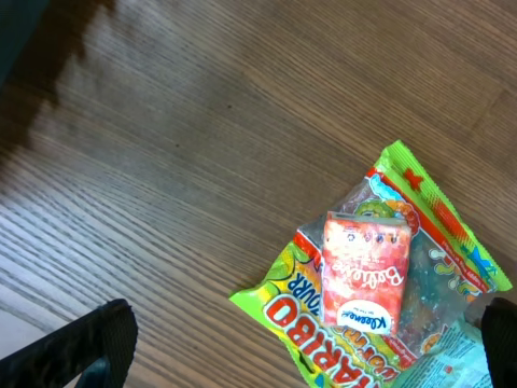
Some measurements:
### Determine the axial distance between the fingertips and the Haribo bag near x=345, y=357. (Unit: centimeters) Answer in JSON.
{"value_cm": 10.2}

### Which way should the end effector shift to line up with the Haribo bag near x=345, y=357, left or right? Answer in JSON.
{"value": "right"}

